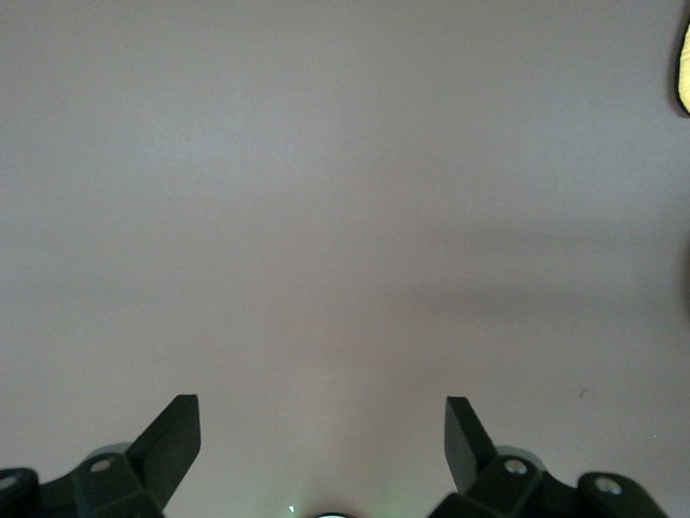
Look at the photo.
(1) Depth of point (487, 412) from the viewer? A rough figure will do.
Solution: 26 inches
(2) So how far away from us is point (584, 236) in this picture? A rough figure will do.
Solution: 24 inches
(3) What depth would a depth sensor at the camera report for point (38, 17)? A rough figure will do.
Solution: 23 inches
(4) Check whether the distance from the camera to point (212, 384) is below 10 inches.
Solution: No
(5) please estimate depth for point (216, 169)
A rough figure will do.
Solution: 24 inches
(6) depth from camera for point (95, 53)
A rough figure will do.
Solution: 23 inches
